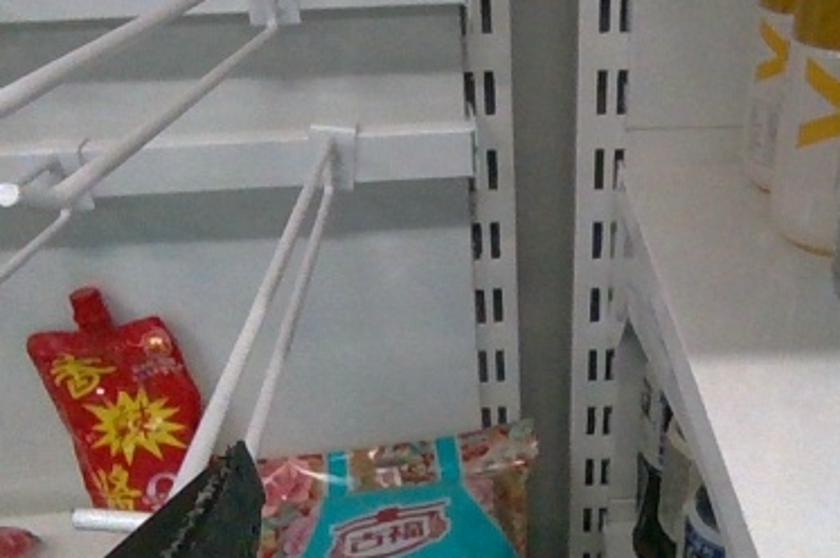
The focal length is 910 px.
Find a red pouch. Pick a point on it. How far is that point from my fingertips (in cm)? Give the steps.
Where the fingertips would meet: at (624, 488), depth ≈ 10.0 cm
Red pouch: at (122, 388), depth ≈ 57.9 cm
Ahead = object depth − fingertip depth = 57.9 − 10.0 = 47.9 cm
Right of the fingertips ≈ -28.0 cm
Down from the fingertips ≈ 4.5 cm
Distance = √(ahead² + right² + down²) = √(47.9² + (-28.0)² + 4.5²) = 55.7 cm
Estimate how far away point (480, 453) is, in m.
0.626
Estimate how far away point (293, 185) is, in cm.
50.5
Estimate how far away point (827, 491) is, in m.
0.302
